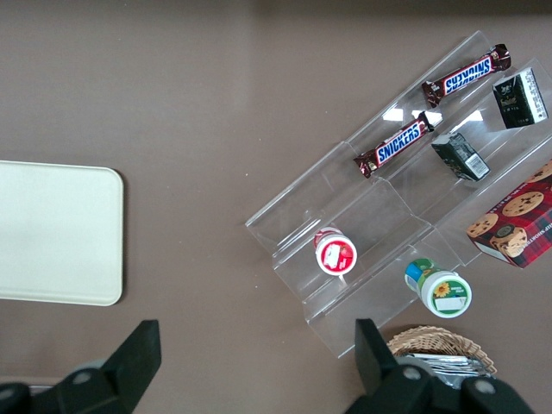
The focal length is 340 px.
Assess if point (409, 246) is at a larger distance from the camera than point (225, 272). Reply YES or NO. NO
distance camera point (152, 252)
Use a full sentence. From where the picture was taken, point (152, 252) is about 63.0 centimetres away.
depth from camera for point (229, 148)
Use a full sentence. The depth of point (229, 148) is 60.2 centimetres.
Please tell me the depth of point (250, 383) as seen from the camera. Use a full sentence. In camera coordinates, point (250, 383) has a depth of 65.5 centimetres.
How much distance separates the camera from point (300, 57)? Use a full sentence. The z-distance from the camera to point (300, 57) is 57.9 centimetres.
